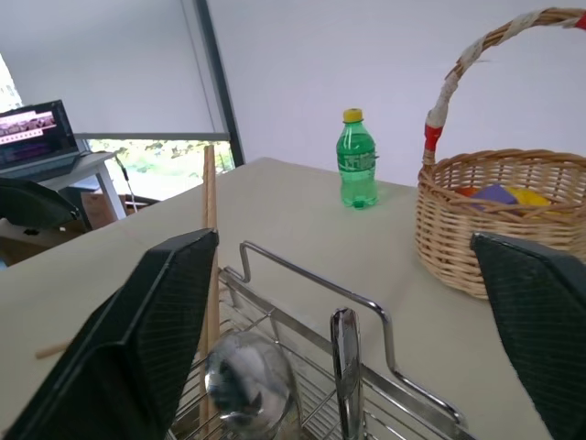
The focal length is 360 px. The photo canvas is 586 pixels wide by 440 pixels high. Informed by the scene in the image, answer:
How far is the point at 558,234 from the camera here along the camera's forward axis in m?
0.318

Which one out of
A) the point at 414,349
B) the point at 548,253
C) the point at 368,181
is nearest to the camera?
the point at 548,253

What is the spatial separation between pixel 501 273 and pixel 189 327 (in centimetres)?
7.5

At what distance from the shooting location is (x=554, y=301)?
69mm

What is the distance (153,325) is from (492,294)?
0.265 feet

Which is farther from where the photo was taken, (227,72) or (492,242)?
(227,72)

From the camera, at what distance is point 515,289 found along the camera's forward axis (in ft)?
0.268

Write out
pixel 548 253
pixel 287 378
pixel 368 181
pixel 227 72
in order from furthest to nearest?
1. pixel 227 72
2. pixel 368 181
3. pixel 287 378
4. pixel 548 253

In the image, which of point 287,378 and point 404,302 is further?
point 404,302

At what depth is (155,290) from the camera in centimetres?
6.6

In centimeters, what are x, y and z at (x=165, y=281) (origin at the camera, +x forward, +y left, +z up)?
(6.9, 2.4, -1.2)

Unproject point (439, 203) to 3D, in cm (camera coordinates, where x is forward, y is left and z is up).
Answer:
(34.0, -14.3, 1.5)

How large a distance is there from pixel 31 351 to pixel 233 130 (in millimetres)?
915

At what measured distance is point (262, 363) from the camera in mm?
159

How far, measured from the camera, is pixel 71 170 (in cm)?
113.4

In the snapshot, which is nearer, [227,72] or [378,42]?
[378,42]

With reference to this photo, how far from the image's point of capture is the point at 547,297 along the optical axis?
0.071 meters

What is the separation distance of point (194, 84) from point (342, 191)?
873 millimetres

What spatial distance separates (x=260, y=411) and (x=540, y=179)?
0.410m

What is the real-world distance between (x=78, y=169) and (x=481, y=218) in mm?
1188

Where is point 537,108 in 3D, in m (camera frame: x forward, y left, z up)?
(0.582, -0.407, 0.181)

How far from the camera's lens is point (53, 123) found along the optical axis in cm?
125.8

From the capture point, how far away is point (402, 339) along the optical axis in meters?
0.340
